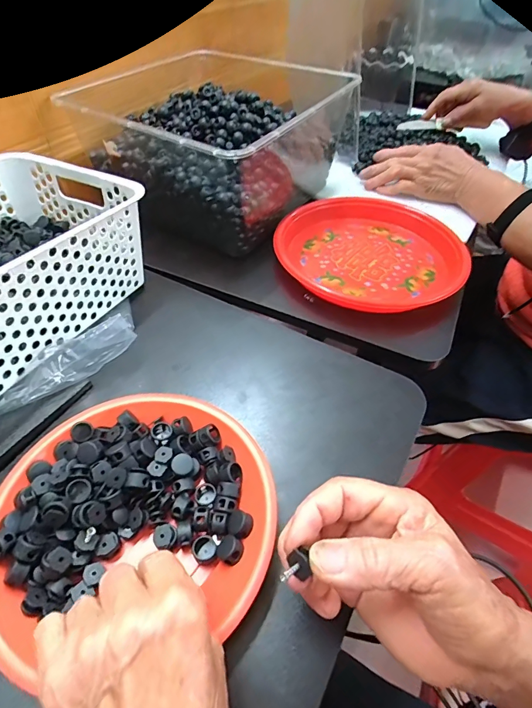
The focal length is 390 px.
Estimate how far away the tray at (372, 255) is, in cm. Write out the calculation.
Edges: (275, 255), (469, 255)
Physical span: about 25.6 cm
Span in pixels = 469 - 275 = 194 px
Distance from the camera = focal length * physical span / span in pixels = 390 * 25.6 / 194 = 51.5 cm
